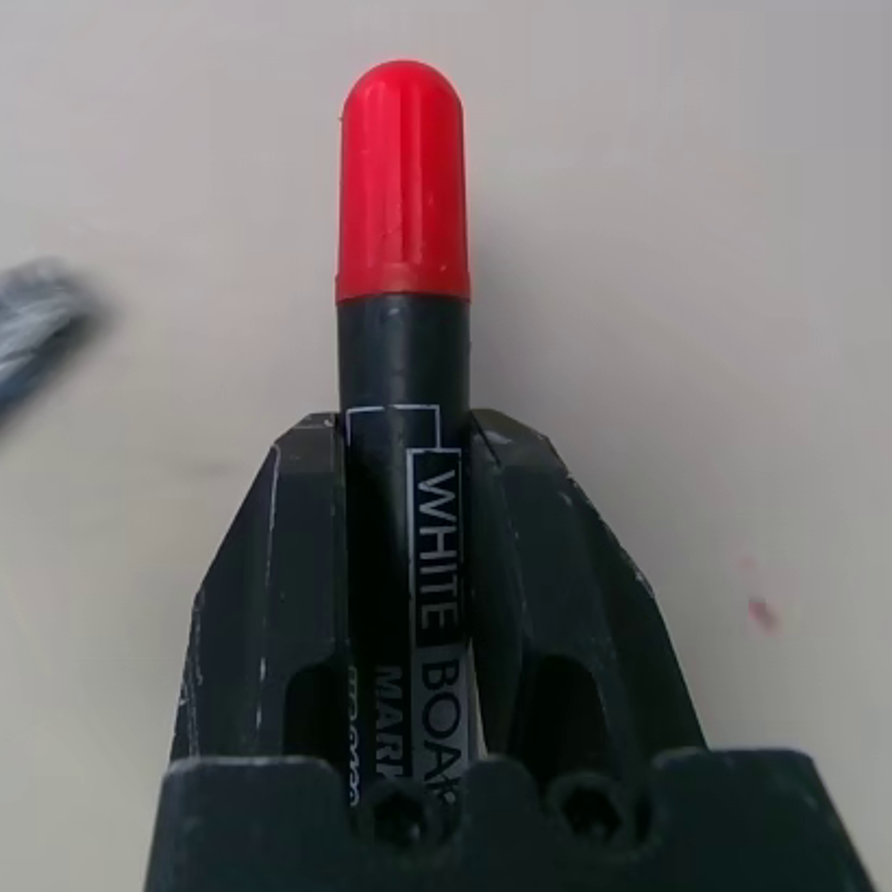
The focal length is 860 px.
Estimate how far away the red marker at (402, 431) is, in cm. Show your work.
Real span ≈ 1.6 cm
Endpoints: (345, 432), (467, 431)
Span in the image = √((467 − 345)² + (432 − 431)²) = 122 px
Depth = focal length × real span ÷ span in the image = 860 × 1.6 ÷ 122 = 11.3 cm
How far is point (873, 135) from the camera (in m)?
0.210
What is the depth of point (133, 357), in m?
0.182
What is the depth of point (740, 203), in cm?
20.3
